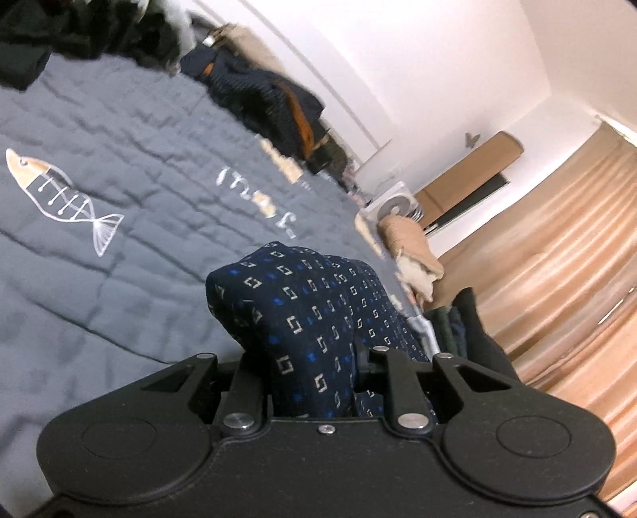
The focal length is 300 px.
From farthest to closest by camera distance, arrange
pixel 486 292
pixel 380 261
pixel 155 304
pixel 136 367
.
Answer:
pixel 486 292, pixel 380 261, pixel 155 304, pixel 136 367

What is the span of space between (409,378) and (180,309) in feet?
0.71

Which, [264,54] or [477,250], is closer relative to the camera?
[264,54]

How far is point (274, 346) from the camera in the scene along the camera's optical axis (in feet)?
0.28

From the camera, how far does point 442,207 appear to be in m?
2.01

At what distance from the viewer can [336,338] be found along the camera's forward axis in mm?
105

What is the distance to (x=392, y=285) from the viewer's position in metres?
0.99

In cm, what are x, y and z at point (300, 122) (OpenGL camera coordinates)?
(-8.5, 45.5, -88.6)

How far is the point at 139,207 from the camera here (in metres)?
0.26

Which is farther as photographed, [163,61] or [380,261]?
[380,261]

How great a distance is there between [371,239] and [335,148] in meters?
0.57

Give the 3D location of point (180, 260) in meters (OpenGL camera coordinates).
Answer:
(-0.145, 0.003, -0.270)

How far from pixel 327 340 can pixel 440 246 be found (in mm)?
2036

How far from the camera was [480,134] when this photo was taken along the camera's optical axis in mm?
2044

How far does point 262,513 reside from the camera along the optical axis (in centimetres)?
3.5

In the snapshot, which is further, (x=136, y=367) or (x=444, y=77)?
(x=444, y=77)

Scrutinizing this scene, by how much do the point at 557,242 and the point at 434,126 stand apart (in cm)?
119.4

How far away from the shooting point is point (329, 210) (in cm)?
92.1

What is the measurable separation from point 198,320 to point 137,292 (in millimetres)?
63

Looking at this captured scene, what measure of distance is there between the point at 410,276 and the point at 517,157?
4.276ft

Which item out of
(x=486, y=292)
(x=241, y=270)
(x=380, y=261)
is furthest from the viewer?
(x=486, y=292)

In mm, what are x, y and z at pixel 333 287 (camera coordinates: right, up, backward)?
(3, -10, -126)

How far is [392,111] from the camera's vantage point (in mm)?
1779
